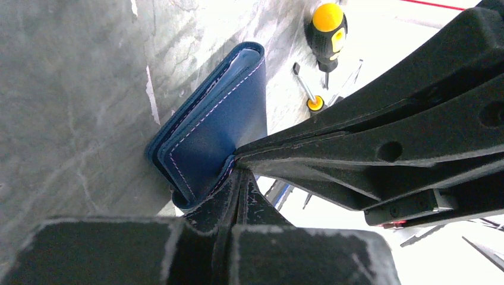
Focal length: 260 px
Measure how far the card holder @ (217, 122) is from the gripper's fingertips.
My estimate: 43 millimetres.
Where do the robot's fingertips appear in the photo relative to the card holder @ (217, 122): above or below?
The robot's fingertips appear below the card holder @ (217, 122) in the photo.
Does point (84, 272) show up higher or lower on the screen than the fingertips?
In the photo, point (84, 272) appears lower than the fingertips.
